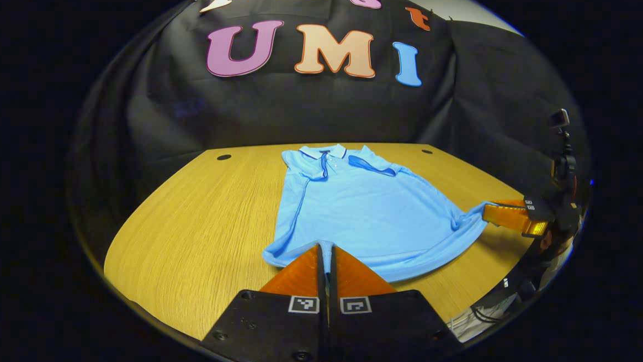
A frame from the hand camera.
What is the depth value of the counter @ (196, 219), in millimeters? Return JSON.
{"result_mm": 256}
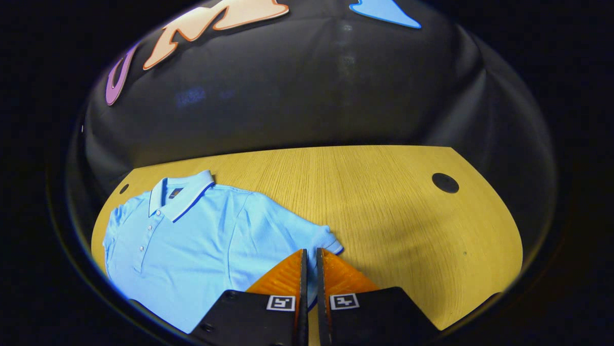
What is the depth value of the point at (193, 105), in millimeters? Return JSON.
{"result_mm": 266}
